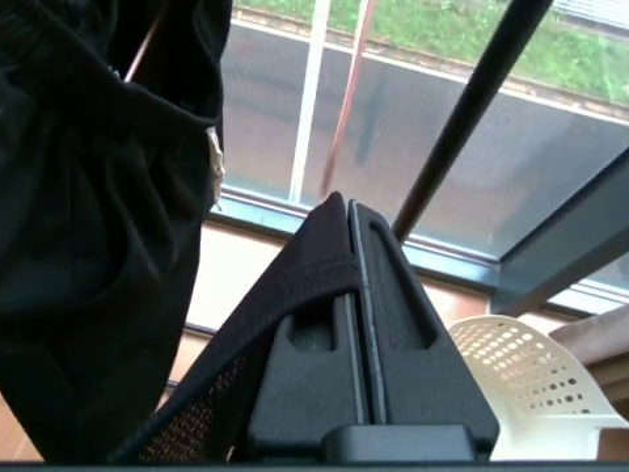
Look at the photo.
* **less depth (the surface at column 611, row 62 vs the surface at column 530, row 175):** The surface at column 611, row 62.
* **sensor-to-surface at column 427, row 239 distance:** 1371 mm.
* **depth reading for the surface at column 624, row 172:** 871 mm.
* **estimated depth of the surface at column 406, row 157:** 1083 mm.
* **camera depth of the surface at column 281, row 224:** 1363 mm.
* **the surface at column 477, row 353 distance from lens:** 1165 mm.
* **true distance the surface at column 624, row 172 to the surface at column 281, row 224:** 904 mm.
